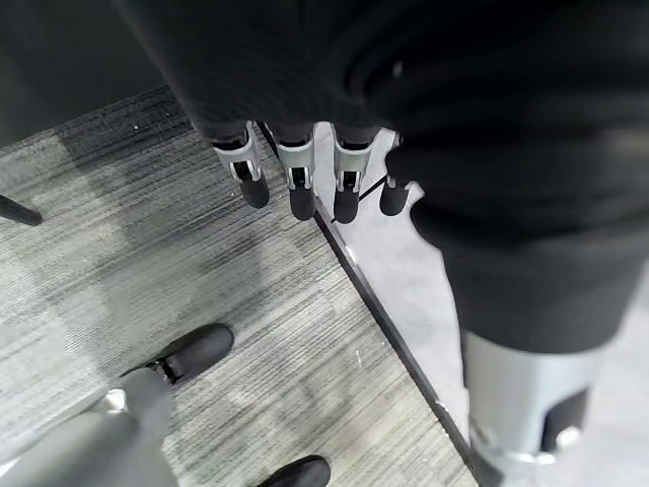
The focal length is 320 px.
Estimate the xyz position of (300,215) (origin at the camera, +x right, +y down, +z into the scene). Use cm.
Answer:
(-1.9, -2.9, 19.4)

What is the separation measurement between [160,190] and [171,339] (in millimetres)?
250

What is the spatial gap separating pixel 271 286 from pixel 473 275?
0.544m

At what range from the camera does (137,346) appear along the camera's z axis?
50.9 cm

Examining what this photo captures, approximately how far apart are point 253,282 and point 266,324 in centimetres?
7.9

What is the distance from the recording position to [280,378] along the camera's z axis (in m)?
0.579

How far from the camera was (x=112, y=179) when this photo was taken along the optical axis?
0.512m

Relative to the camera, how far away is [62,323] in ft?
1.570

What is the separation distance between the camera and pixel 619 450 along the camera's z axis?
31.6 centimetres

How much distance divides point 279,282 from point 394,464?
0.433 m

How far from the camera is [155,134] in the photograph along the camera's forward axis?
0.539 metres

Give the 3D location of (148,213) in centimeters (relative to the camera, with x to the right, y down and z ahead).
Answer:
(-30.2, -8.2, 52.7)

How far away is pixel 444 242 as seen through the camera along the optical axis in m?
0.062

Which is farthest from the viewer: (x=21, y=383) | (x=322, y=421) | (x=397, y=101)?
(x=322, y=421)

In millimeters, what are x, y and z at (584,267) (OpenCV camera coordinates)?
(39, 1, 49)

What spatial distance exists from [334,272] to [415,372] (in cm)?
25.8

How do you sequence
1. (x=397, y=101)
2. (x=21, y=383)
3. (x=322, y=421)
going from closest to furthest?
(x=397, y=101) < (x=21, y=383) < (x=322, y=421)

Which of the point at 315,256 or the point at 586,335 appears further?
the point at 315,256

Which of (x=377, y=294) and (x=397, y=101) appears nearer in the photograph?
(x=397, y=101)

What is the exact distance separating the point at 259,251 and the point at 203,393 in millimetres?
258

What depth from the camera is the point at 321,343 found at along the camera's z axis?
609 millimetres

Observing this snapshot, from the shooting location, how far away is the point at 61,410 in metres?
0.470

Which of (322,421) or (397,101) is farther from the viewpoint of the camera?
(322,421)
